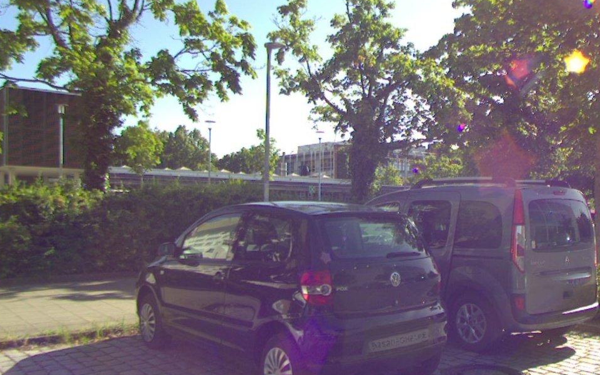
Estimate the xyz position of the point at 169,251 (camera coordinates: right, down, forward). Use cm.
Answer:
(-124, 59, 611)

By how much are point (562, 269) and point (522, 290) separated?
62 centimetres

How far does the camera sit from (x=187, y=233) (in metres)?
6.24

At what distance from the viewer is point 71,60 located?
1196cm

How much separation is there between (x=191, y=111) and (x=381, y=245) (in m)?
10.6

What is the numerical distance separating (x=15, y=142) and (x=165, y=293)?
36.8 meters

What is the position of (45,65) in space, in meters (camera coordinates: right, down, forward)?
(-4.69, -2.18, 12.19)

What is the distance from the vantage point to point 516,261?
6.06 meters

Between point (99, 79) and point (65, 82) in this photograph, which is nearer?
point (99, 79)

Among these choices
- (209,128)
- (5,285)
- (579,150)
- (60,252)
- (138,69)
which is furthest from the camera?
(209,128)

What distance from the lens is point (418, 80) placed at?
47.1 ft

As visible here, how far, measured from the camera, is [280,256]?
4.89m

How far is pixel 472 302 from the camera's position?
660 cm

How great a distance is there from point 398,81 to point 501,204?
30.7 feet

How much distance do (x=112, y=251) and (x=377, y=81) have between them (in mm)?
8131

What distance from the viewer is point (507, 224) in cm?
619

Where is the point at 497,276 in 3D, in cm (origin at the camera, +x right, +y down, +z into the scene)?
(204, 88, 619)

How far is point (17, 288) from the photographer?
1006cm

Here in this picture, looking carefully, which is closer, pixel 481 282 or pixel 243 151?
pixel 481 282

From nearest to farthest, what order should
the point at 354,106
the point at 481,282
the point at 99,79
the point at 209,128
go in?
the point at 481,282 < the point at 99,79 < the point at 354,106 < the point at 209,128

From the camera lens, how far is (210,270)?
18.7ft

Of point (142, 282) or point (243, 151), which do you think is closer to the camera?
point (142, 282)

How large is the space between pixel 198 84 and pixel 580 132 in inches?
370
